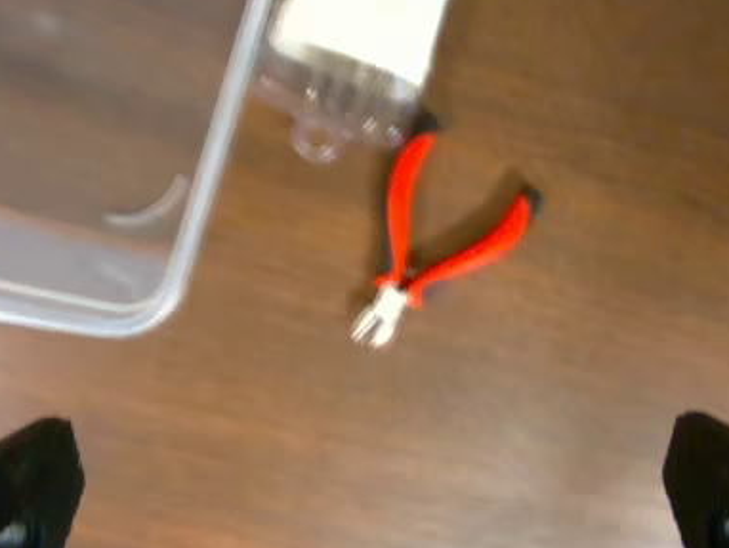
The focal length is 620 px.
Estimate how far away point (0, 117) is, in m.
0.264
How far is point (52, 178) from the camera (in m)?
0.270
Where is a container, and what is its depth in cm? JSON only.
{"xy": [18, 23], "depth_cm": 26.2}
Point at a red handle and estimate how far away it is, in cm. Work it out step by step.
Location: (497, 245)
Edge pixels: (410, 304), (537, 206)
Size in pixels = √((537 - 410)² + (304 - 206)²) = 160 px
Physical size ≈ 7.9 cm
Depth = focal length · physical size / size in pixels = 620 · 7.9 / 160 = 30.6 cm
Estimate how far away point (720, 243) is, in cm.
32.8
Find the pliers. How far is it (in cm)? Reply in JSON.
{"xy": [403, 285], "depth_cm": 30.0}
